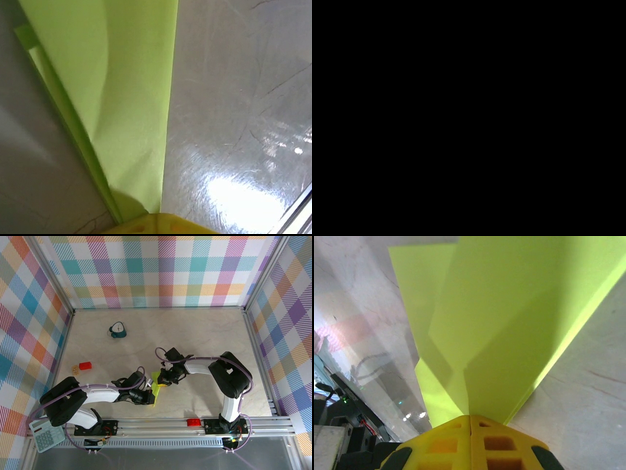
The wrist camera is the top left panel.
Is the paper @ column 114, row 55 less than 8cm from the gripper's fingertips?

yep

